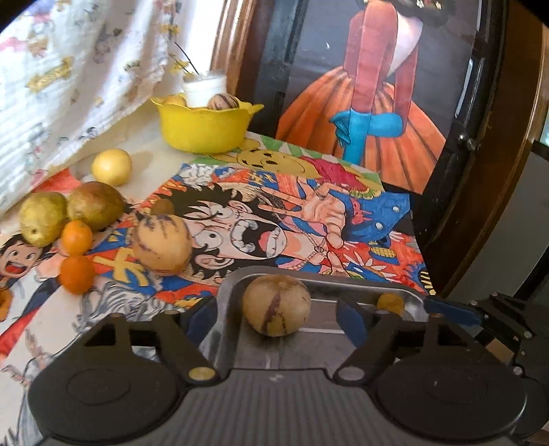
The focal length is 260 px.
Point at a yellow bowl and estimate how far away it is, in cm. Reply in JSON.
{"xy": [195, 130], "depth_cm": 39.2}
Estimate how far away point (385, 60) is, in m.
0.61
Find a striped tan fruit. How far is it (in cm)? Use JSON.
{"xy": [275, 301], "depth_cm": 16.5}
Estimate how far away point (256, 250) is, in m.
0.26
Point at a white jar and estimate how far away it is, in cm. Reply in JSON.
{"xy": [199, 89], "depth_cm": 37.1}
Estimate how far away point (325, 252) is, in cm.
28.0
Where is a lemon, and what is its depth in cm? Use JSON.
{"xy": [111, 166], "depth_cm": 27.9}
